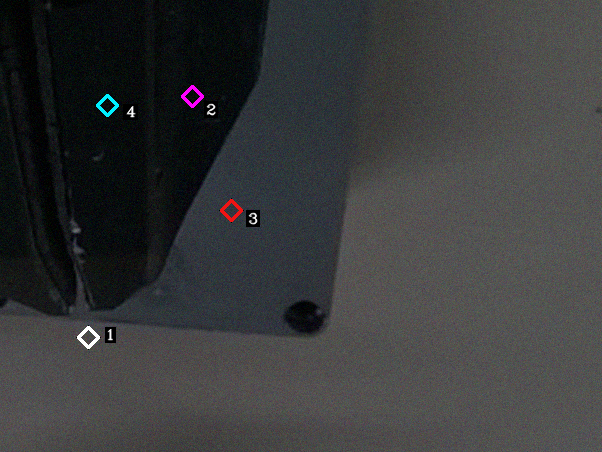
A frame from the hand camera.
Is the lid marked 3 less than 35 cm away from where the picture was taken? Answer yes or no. Yes.
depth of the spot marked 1 23.5 cm or so.
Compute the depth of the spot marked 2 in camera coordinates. Estimated at 6.7 cm.
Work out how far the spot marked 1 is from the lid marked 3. Estimated: 9.1 cm.
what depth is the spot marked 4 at Depth: 6.3 cm.
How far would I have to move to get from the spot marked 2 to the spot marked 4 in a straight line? Best guess: 0.7 cm.
